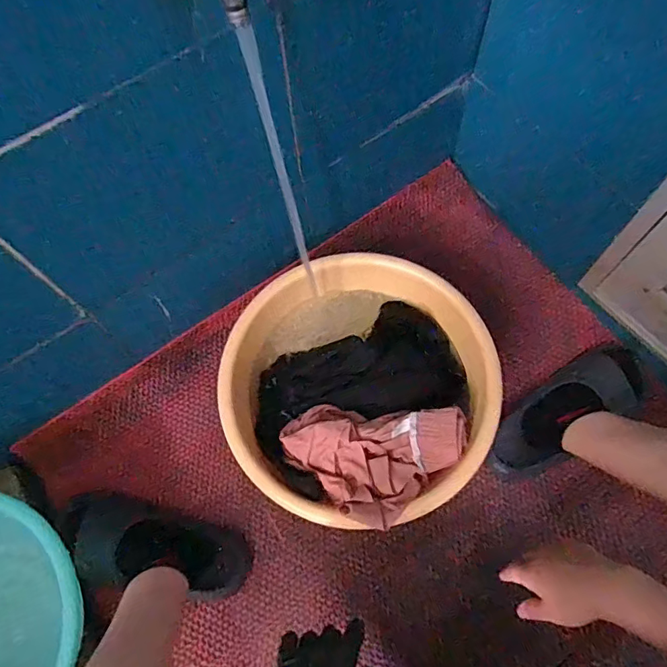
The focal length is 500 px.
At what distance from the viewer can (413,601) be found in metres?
0.699

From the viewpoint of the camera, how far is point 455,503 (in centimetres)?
73.2

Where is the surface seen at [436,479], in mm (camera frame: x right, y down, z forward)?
(129, 184, 632)

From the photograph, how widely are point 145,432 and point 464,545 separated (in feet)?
1.630

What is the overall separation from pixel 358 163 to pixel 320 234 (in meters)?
0.129

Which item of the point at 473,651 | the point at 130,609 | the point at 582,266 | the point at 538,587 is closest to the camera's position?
the point at 538,587

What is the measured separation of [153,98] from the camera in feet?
1.847

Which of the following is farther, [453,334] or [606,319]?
[606,319]

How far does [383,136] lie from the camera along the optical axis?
793 millimetres

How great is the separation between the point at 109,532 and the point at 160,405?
0.622 ft

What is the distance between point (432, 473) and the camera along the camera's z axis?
634mm

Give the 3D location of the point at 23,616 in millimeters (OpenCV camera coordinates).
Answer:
(-433, 394, 701)

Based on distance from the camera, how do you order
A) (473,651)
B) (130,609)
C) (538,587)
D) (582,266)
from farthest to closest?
(582,266), (473,651), (130,609), (538,587)

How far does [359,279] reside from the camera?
2.462ft

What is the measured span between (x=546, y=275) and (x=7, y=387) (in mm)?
844

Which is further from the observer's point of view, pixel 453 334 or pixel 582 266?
pixel 582 266

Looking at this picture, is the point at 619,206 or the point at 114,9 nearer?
the point at 114,9

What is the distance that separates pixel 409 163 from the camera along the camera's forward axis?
2.754 ft

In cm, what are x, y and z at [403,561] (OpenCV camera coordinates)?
(9.9, 32.5, 71.8)

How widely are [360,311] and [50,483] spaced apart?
0.512 meters

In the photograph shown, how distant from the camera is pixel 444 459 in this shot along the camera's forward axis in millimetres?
632

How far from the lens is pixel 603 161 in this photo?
669 mm

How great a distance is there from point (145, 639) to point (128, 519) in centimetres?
23.7
